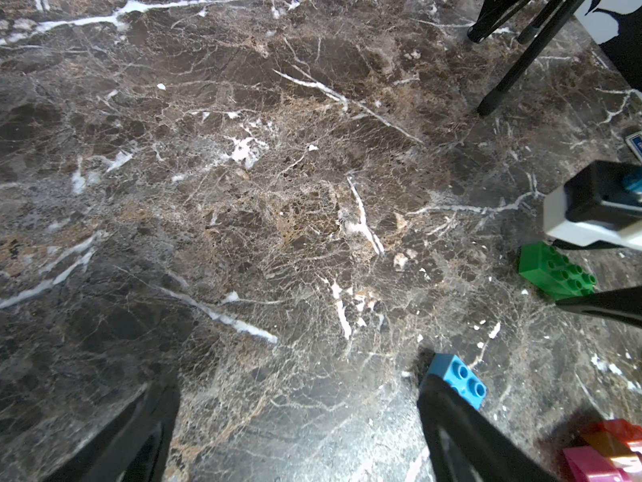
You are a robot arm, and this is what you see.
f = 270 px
The camera is separated from the point at column 342, row 89 by 282 mm.
In camera coordinates, the point at column 157, row 215 has a depth of 181 mm.
Of the point at column 33, row 292 and the point at column 483, row 99, the camera is closer to the point at column 33, row 292.
The estimated depth of the point at column 361, row 283 from the camera is 224 mm.
How much farther the point at column 454, row 186 is than the point at column 389, row 324 from the camera: 75 mm.
The 3D distance between the point at column 389, row 324 and the point at column 33, row 292 comes to 238 mm.
